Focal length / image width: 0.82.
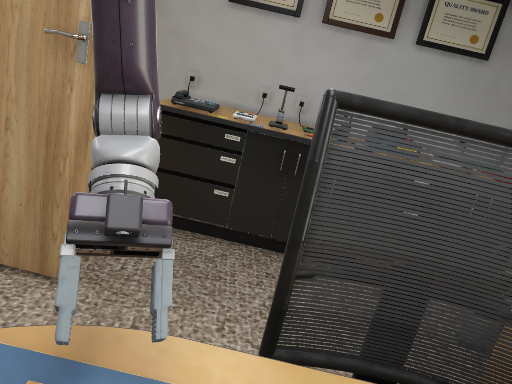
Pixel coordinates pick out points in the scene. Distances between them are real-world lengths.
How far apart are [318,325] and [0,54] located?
5.147 feet

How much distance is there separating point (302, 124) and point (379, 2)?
0.870m

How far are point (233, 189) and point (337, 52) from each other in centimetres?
111.9

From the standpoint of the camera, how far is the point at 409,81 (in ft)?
8.929

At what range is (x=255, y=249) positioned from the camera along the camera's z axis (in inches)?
101.81

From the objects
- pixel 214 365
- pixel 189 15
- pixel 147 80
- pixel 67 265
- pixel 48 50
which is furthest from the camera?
pixel 189 15

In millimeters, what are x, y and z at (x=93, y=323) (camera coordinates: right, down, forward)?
(-626, 507, 1636)

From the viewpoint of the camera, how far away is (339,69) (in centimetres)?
273.3

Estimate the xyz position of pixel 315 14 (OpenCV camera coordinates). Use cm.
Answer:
(37.2, -110.9, 265.1)

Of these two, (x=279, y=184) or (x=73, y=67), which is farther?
(x=279, y=184)

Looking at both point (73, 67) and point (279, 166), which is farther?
point (279, 166)

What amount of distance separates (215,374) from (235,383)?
0.026m

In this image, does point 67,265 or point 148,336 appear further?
point 148,336

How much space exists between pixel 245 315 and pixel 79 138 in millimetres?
1028

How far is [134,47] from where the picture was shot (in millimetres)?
426

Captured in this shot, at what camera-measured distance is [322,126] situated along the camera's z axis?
65.2 cm

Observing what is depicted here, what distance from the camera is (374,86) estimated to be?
9.011 feet

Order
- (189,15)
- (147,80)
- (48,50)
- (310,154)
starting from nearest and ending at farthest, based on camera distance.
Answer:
(147,80) < (310,154) < (48,50) < (189,15)

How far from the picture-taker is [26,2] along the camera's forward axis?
1535 millimetres

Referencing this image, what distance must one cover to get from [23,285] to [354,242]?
5.195 ft

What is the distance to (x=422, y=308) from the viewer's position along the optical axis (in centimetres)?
71.9

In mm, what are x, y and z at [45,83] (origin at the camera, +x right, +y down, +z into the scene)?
(-799, -412, 1611)

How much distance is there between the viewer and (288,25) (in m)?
2.681
